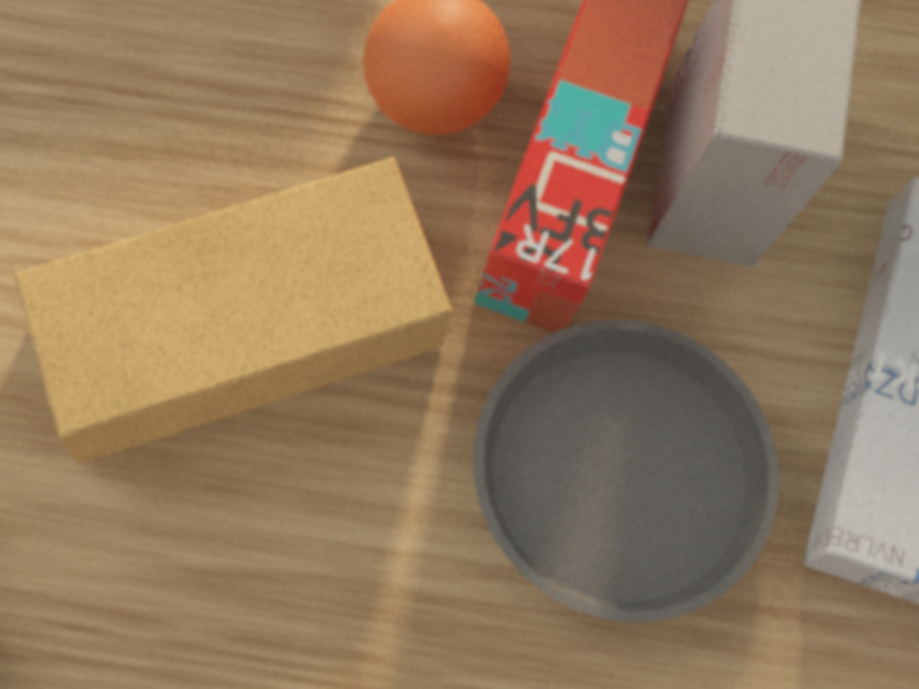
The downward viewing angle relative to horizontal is 73°.
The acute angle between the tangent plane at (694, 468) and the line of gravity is 90°.
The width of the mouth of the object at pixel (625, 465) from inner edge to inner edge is 7.2 centimetres.
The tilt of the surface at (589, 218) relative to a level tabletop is 0°.
